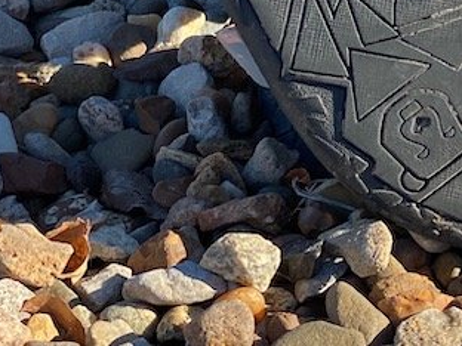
What would the pebble near (173, 286) measure tip to tip? I need it in centimetres.
Answer: 2.8 centimeters.
Looking at this picture, how long is the brown stone near (407, 296)? I need it in centimetres.
Answer: 2.2 centimeters.
